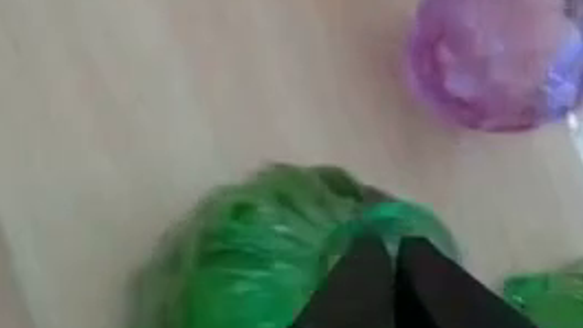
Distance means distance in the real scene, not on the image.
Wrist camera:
[INFO] Euclidean the point at (x=113, y=58)–the point at (x=62, y=201): 4.4 cm.
[INFO] the point at (x=518, y=16) to the point at (x=419, y=135) straight line: 5.5 cm.
[INFO] the point at (x=240, y=38)–the point at (x=575, y=100) distance: 10.3 cm.
[INFO] depth to the point at (x=419, y=135): 23.7 cm.
[INFO] the point at (x=240, y=38) depth: 22.2 cm.
